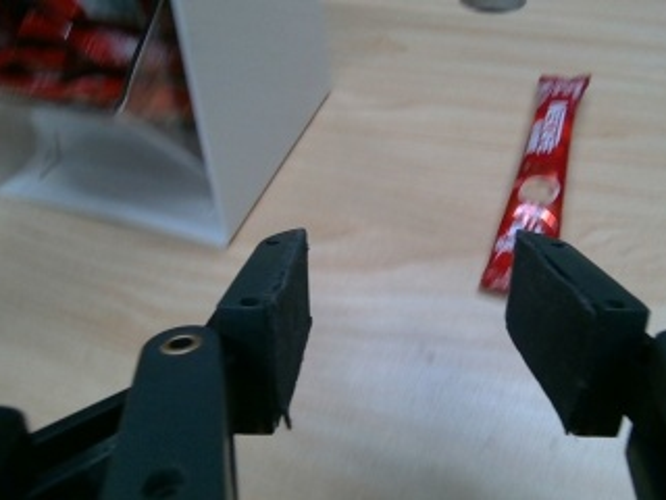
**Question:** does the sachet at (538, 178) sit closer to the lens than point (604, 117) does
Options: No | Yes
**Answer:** Yes

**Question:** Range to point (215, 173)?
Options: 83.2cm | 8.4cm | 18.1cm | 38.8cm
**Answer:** 18.1cm

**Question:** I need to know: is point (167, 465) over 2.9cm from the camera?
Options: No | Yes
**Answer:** Yes

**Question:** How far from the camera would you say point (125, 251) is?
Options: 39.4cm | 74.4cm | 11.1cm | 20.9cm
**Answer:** 20.9cm

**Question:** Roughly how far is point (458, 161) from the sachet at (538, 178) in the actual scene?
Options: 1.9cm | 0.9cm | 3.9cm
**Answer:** 3.9cm

